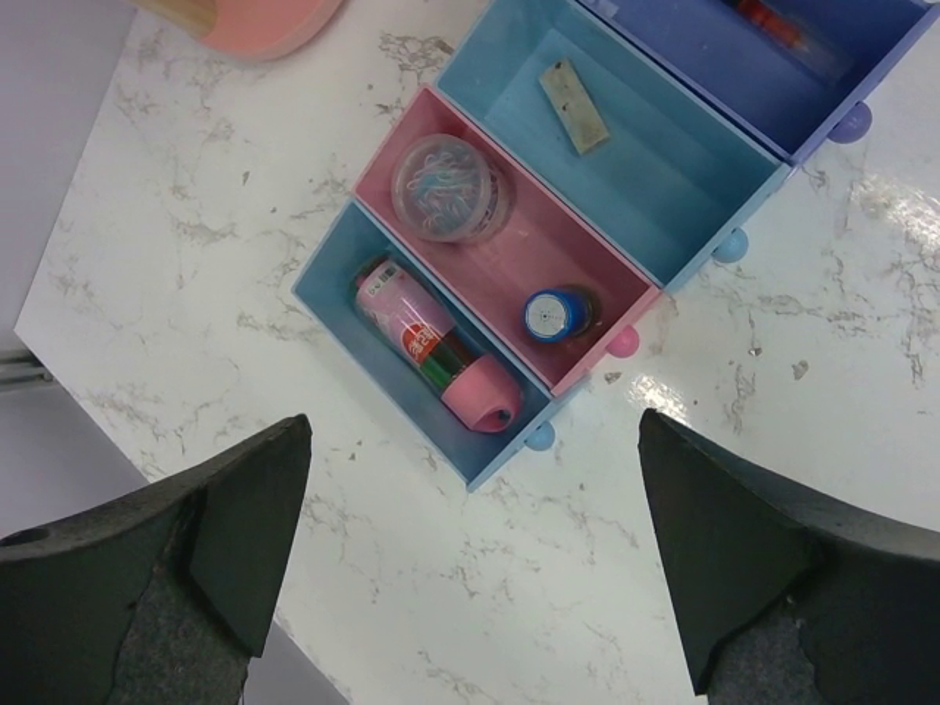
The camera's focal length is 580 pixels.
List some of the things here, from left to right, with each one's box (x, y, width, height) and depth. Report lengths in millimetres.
1. light blue plastic drawer: [294, 201, 276, 290], 347 mm
2. glue bottle: [354, 256, 169, 177], 345 mm
3. pink plastic drawer: [355, 87, 303, 308], 363 mm
4. clear paper clip container: [392, 134, 121, 110], 332 mm
5. light blue plastic drawer: [438, 0, 351, 289], 329 mm
6. blue capped small bottle: [523, 286, 76, 56], 298 mm
7. beige eraser: [539, 59, 71, 95], 335 mm
8. red marker: [721, 0, 131, 84], 296 mm

